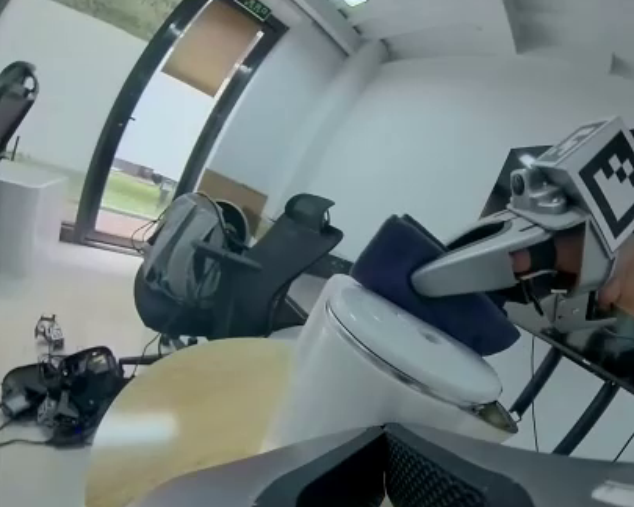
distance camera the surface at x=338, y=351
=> approximately 107 mm
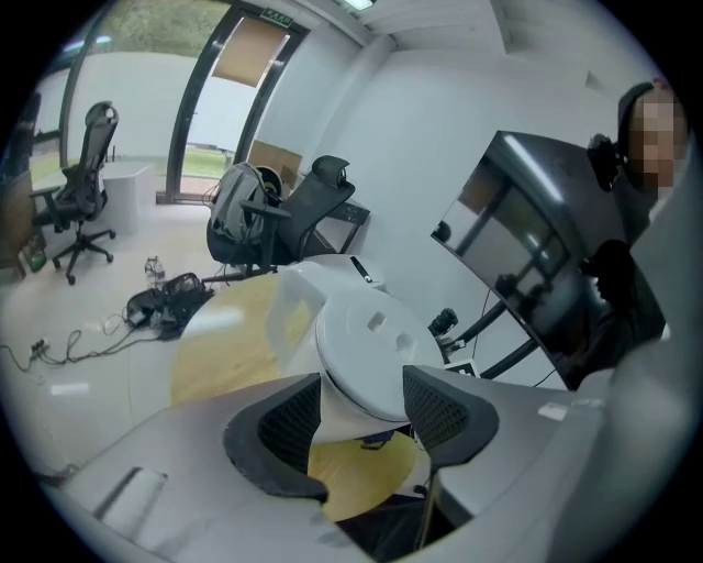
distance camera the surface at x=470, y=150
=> approximately 755 mm
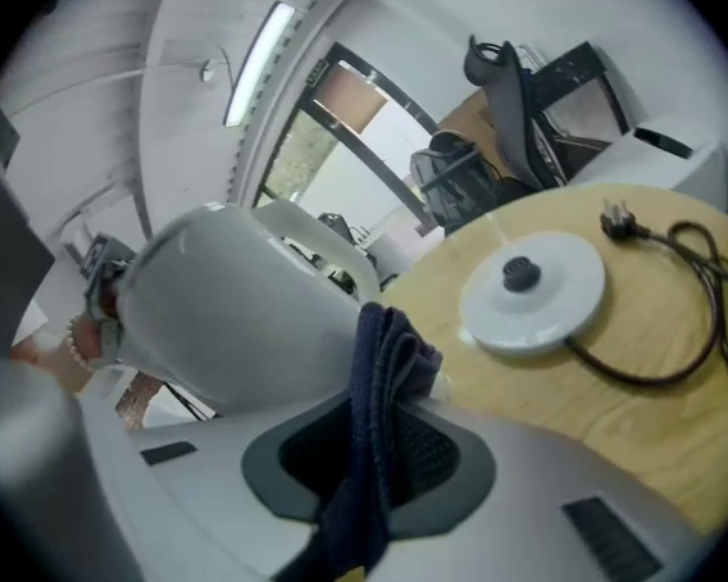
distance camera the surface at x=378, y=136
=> approximately 1989 mm
